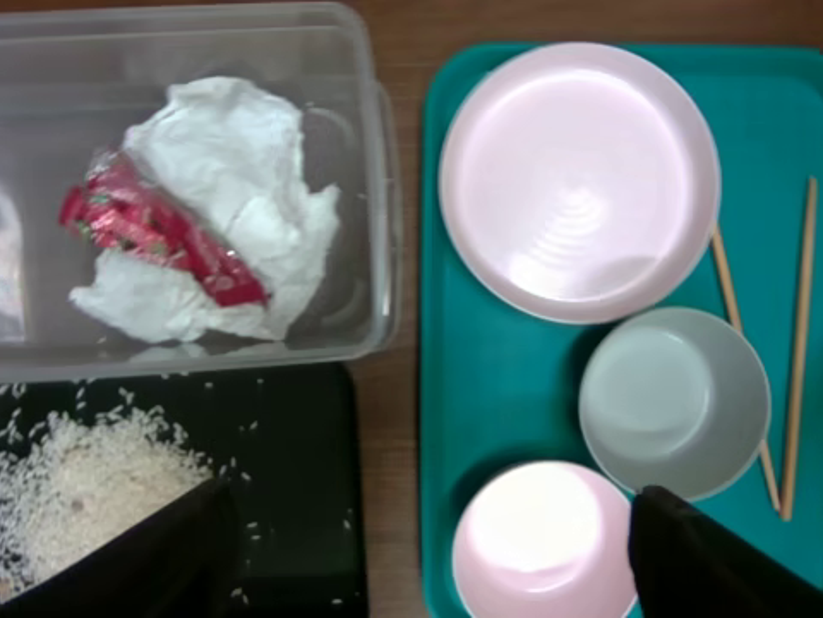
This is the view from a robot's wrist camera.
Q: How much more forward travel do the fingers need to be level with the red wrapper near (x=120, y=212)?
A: 266 mm
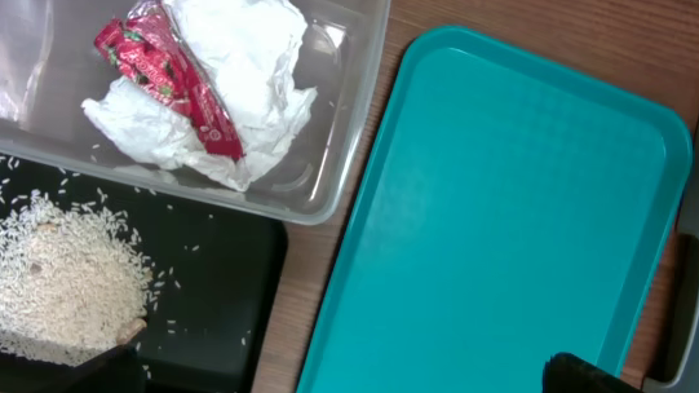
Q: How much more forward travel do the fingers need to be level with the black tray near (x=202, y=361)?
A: 210 mm
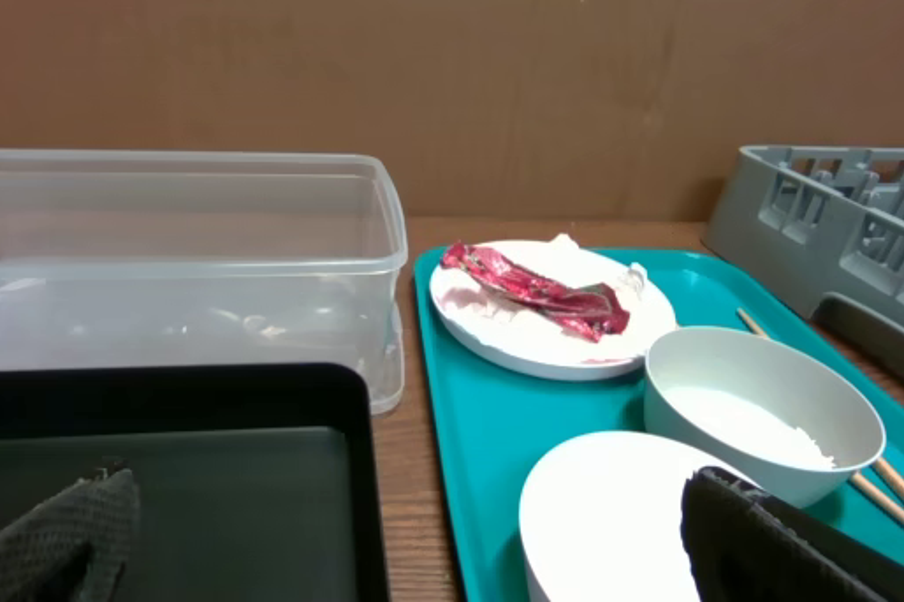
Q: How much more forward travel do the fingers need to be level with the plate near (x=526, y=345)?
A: 272 mm
